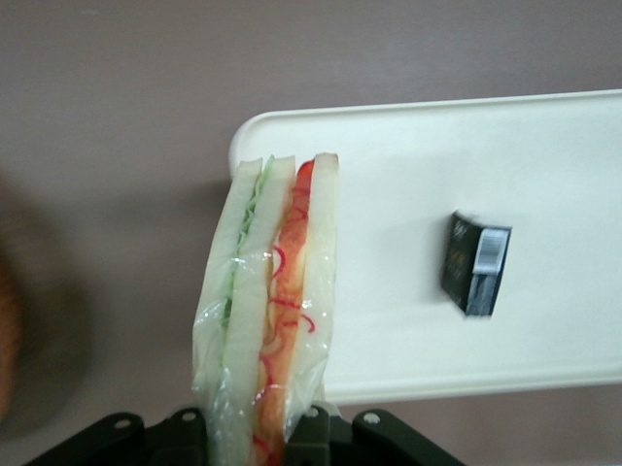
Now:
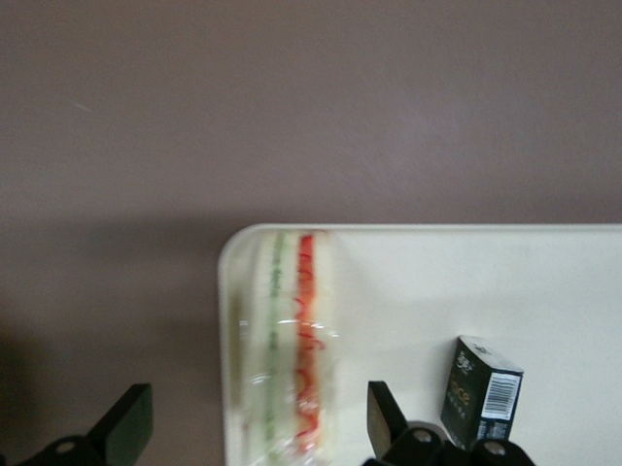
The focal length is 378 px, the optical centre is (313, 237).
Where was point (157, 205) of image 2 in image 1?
[171, 102]
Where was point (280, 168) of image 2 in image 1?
[280, 58]
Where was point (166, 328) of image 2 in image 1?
[190, 218]
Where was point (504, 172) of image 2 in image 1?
[495, 47]
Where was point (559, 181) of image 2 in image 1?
[549, 52]
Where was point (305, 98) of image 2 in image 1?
out of view
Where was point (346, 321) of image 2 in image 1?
[351, 202]
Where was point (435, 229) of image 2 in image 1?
[430, 109]
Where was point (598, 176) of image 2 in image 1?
[589, 43]
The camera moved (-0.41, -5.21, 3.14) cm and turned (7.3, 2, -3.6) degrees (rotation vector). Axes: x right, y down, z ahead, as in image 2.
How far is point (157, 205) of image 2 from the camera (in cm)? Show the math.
Same point in image 1: (171, 102)
Lens distortion: small
Corrected for the turn = (171, 102) rotated by (-7.3, -2, 3.6) degrees = (169, 144)
Disparity in y = 144 - 205 = -61 px
Pixels from centre = 144 - 237 = -93 px
Depth = (focal length * move down - pixels from centre * move ahead) / disparity = (378 * (-5.21) - (-93) * 3.14) / (-61) = (-1969.38 - (-292.02)) / (-61) = -1677.36 / (-61) = 27.5 cm
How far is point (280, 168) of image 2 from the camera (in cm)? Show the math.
Same point in image 1: (280, 58)
Lens distortion: small
Corrected for the turn = (280, 58) rotated by (-7.3, -2, 3.6) degrees = (278, 111)
Disparity in y = 111 - 168 = -57 px
Pixels from centre = 111 - 237 = -126 px
Depth = (focal length * move down - pixels from centre * move ahead) / disparity = (378 * (-5.21) - (-126) * 3.14) / (-57) = (-1969.38 - (-395.64)) / (-57) = -1573.74 / (-57) = 27.6 cm
